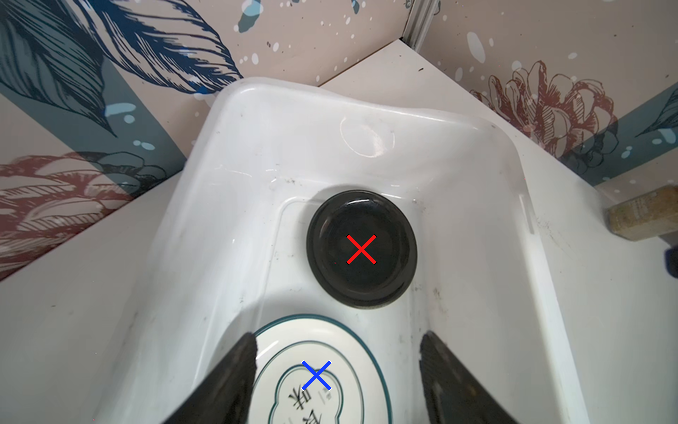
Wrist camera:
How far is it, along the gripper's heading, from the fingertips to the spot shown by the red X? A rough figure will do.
208 millimeters
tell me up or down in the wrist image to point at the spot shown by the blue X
down
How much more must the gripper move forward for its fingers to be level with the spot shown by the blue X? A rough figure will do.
94 millimeters
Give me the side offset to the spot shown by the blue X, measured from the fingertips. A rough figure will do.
left: 22 millimeters
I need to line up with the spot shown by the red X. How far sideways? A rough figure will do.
right: 36 millimeters
